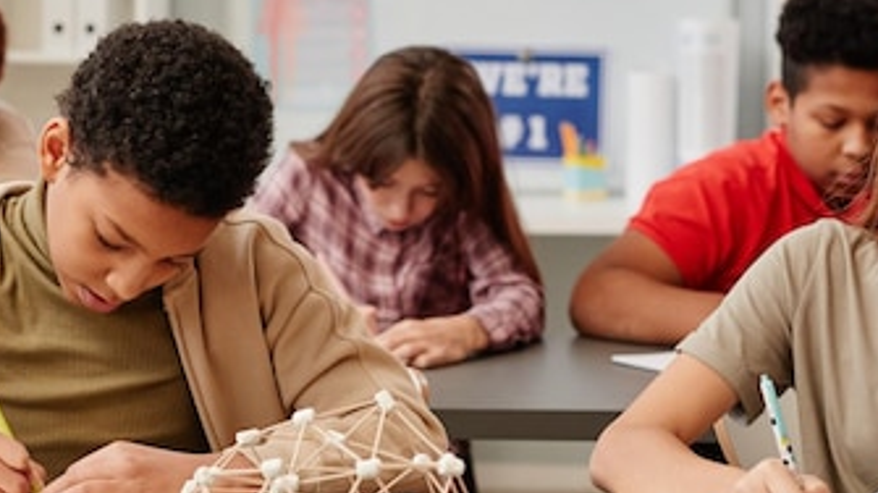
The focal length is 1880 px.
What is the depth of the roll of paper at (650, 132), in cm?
422.3
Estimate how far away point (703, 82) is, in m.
4.188
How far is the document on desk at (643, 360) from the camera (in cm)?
261.3
